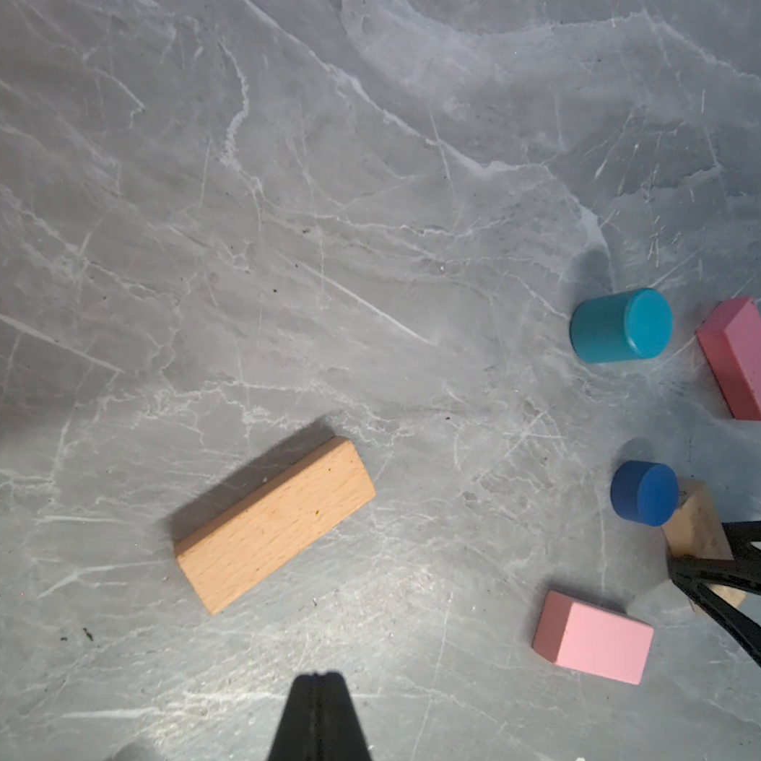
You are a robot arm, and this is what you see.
width of the teal cylinder at 623,326 = 2.8cm
